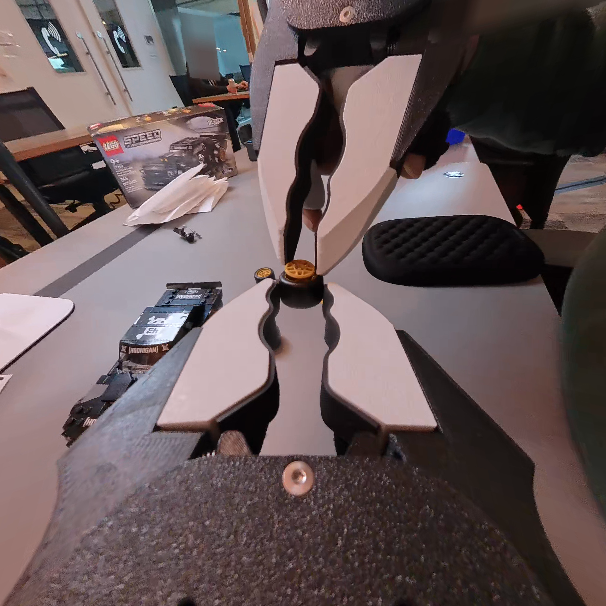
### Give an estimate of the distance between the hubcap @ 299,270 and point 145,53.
Approx. 683.8 cm

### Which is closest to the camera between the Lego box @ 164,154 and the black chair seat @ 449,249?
The black chair seat

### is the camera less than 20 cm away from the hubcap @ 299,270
Yep

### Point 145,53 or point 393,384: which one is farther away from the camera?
Point 145,53

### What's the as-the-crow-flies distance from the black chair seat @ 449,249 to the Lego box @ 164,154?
Approx. 58.0 cm

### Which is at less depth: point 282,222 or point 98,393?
Point 282,222

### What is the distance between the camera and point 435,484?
Approx. 4.9 cm

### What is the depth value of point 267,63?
Approx. 12.2 cm

